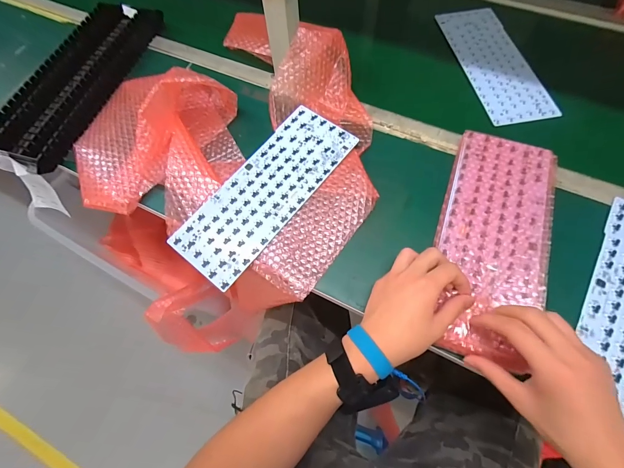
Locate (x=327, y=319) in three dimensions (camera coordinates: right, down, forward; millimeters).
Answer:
(28, 153, 539)

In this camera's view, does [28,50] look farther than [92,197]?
Yes

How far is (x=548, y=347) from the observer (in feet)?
0.916

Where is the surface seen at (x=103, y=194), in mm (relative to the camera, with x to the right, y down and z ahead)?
(-311, -59, 446)

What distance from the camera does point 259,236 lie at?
1.407ft

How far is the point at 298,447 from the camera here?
1.100 feet

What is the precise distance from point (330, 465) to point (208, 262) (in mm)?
326

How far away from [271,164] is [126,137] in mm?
243

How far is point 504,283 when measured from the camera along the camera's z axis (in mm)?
368

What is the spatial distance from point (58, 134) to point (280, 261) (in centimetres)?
42.8

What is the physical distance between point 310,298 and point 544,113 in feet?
1.700

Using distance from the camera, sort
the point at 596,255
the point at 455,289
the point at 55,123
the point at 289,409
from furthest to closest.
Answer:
the point at 55,123, the point at 596,255, the point at 455,289, the point at 289,409

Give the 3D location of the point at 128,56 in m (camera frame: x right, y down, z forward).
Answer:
(-0.359, -0.346, 0.583)

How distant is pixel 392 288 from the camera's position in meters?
0.344

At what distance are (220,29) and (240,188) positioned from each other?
0.462 meters

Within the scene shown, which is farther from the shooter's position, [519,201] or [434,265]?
[519,201]

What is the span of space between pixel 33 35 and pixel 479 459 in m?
1.178

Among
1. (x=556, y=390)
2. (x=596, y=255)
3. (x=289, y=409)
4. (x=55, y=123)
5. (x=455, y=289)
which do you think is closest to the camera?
(x=556, y=390)

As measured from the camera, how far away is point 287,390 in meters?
0.345

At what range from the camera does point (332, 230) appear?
43.1cm

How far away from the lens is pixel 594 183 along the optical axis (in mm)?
453

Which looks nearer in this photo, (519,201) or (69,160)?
(519,201)

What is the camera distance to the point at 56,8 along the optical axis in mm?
693
